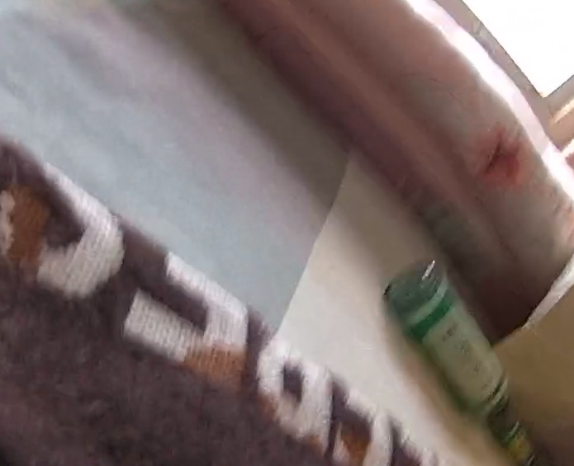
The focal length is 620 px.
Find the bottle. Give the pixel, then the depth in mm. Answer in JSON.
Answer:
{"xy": [457, 354], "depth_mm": 466}

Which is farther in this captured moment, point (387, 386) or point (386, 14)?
point (386, 14)

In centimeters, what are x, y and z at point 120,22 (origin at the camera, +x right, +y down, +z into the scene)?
(-11.7, -16.4, 44.0)

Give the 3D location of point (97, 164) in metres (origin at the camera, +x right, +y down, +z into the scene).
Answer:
(-0.088, -0.034, 0.280)

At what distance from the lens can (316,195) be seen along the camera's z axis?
0.51m

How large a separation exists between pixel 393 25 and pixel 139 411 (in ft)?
1.95

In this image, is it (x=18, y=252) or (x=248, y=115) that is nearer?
(x=18, y=252)

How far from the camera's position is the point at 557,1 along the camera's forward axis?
219.7 cm

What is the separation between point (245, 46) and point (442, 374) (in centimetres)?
41.2

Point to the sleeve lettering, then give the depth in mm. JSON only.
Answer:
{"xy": [234, 345], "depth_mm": 240}

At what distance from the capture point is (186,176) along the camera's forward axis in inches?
13.48

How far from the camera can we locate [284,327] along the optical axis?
0.32m

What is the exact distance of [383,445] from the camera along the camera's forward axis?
0.949ft

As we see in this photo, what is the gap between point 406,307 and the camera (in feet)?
1.52

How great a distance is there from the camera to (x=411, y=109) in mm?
696

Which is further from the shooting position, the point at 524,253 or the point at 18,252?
the point at 524,253

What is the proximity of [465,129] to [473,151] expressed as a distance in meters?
0.03

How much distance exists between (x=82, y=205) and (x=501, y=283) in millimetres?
636

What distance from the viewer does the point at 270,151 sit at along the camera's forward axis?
1.601ft
